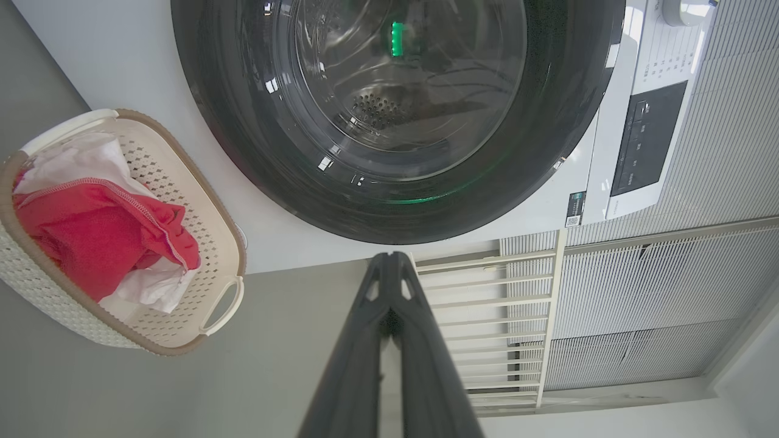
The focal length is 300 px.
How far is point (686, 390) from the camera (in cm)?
215.4
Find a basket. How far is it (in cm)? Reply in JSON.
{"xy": [225, 243], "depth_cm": 49.3}
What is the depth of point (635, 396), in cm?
223.6
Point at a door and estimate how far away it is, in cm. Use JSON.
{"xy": [548, 152], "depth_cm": 36.4}
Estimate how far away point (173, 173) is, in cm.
42.7
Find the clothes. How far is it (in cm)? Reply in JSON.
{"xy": [92, 238], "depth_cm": 32.2}
